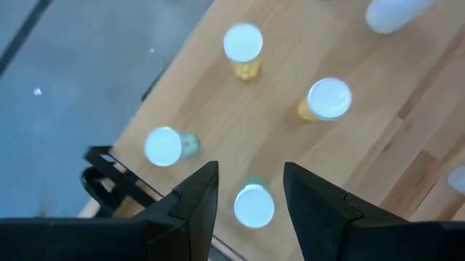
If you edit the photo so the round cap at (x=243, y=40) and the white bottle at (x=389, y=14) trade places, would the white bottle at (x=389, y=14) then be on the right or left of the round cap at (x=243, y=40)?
Left.
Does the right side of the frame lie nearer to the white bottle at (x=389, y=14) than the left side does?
Yes.
